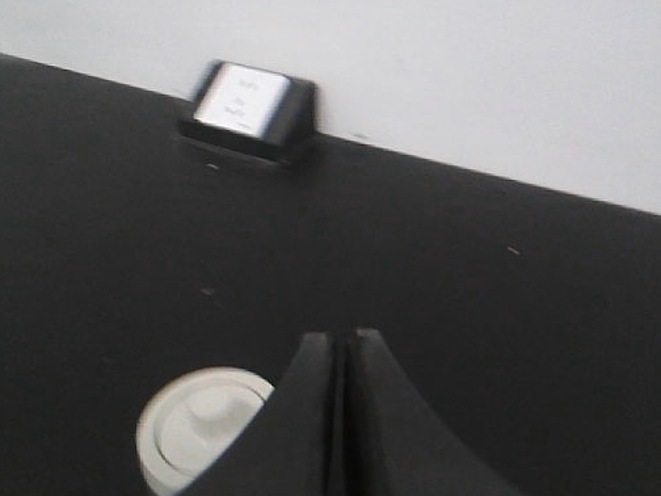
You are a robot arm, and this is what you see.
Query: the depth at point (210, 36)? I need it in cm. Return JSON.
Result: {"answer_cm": 79.7}
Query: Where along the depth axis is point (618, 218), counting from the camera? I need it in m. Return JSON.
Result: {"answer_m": 0.652}
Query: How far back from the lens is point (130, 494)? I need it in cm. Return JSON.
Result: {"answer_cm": 42.1}
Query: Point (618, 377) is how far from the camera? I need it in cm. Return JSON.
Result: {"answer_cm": 49.3}
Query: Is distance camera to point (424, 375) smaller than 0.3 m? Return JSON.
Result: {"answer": false}
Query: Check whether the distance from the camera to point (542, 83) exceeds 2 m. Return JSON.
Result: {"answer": false}
